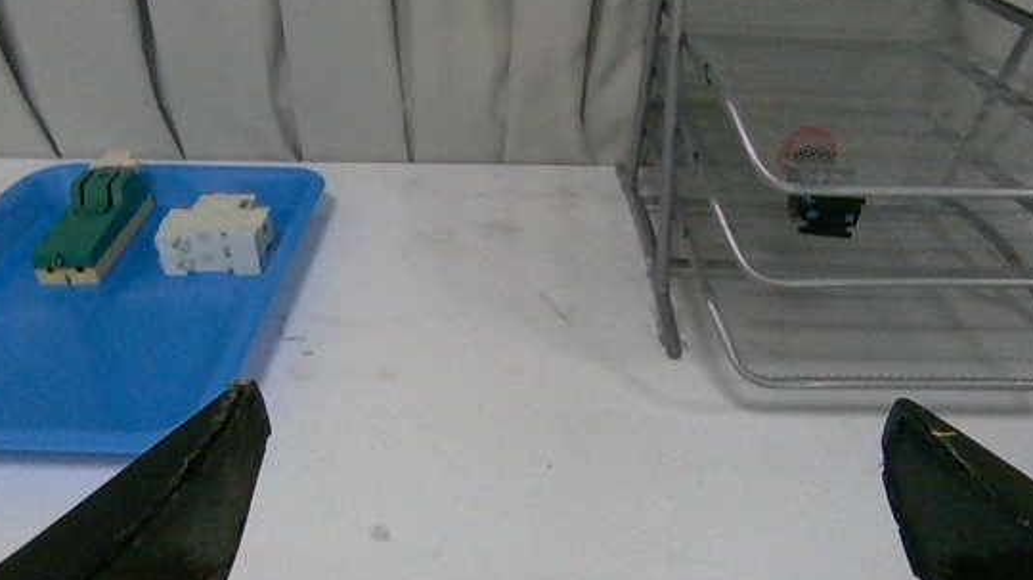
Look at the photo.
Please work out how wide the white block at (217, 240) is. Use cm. 8.5 cm
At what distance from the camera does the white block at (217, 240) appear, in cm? 56.5 cm
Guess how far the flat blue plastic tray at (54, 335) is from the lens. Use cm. 51.6 cm
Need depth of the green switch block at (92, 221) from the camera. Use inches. 23.2 in
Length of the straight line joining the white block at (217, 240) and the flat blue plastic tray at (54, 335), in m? 0.124 m
